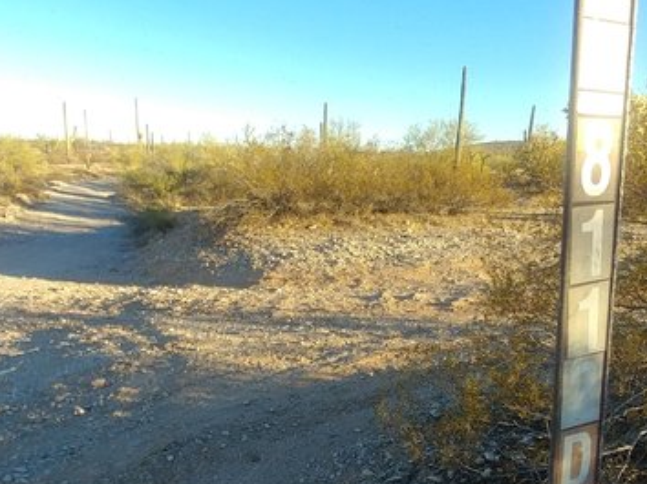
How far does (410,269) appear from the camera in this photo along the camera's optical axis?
1026 centimetres

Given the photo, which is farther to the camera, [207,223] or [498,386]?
[207,223]

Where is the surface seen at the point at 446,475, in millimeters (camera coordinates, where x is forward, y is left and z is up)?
(3467, -609, -1154)

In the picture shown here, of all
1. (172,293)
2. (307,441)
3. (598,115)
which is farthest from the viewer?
(172,293)

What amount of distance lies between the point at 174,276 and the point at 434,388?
26.1 ft

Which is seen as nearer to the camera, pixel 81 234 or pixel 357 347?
pixel 357 347

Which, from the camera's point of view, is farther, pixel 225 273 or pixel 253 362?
pixel 225 273

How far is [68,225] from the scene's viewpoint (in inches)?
855

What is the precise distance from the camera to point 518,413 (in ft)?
11.7

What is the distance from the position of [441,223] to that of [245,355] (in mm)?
8813

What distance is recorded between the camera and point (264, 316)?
26.8 feet

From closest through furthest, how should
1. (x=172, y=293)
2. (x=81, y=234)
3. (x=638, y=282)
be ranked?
(x=638, y=282), (x=172, y=293), (x=81, y=234)

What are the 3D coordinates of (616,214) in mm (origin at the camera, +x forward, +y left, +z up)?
(1677, -668, 56)

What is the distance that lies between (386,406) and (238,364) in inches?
97.7

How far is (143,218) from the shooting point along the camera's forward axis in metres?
17.5

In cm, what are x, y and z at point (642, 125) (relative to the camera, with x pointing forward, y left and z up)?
(328, -140, 49)

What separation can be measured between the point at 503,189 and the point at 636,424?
13.4 meters

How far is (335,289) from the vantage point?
9409mm

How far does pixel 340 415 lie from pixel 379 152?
13393 mm

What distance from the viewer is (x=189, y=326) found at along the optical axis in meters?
7.91

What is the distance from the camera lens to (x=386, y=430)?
13.8 feet

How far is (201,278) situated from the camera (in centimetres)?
1144

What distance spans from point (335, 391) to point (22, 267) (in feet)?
35.0
